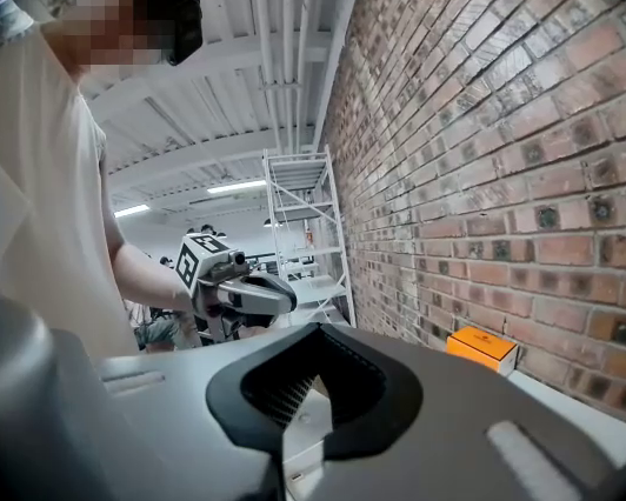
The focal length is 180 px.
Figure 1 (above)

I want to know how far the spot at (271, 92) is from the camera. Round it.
146 centimetres.
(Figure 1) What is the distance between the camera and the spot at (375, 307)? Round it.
112 centimetres.
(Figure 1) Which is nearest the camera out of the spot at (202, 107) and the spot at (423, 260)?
The spot at (423, 260).
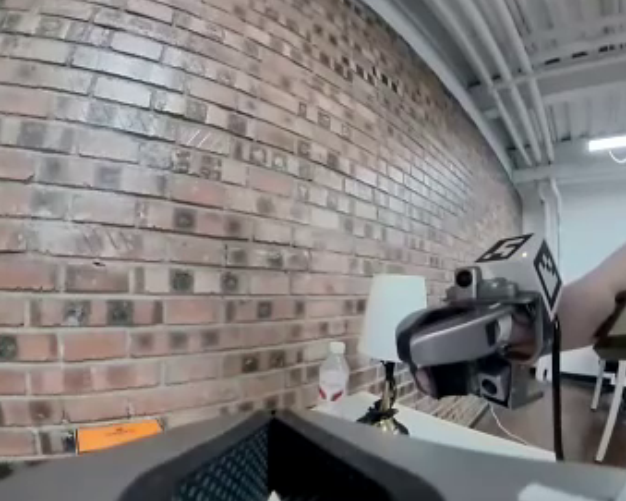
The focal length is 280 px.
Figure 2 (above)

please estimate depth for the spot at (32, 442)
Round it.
26 centimetres.
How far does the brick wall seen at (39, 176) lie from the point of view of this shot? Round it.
32 centimetres.
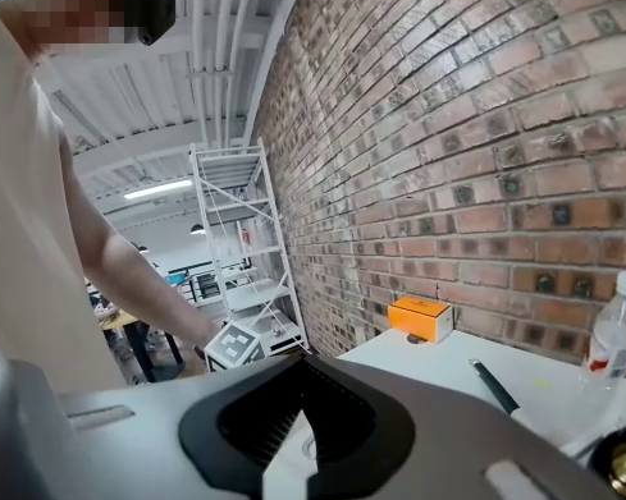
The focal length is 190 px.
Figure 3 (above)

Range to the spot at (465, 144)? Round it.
31 centimetres.
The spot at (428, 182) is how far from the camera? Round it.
42 centimetres.
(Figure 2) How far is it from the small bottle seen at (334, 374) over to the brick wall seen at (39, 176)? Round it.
66 centimetres.
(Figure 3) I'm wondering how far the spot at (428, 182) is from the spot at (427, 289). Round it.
28 centimetres.
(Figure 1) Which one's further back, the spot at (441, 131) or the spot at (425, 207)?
The spot at (425, 207).
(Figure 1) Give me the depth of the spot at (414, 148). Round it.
49 centimetres.
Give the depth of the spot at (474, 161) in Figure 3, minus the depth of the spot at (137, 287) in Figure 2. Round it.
-12 centimetres.
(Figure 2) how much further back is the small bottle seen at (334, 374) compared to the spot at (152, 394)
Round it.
11 centimetres.
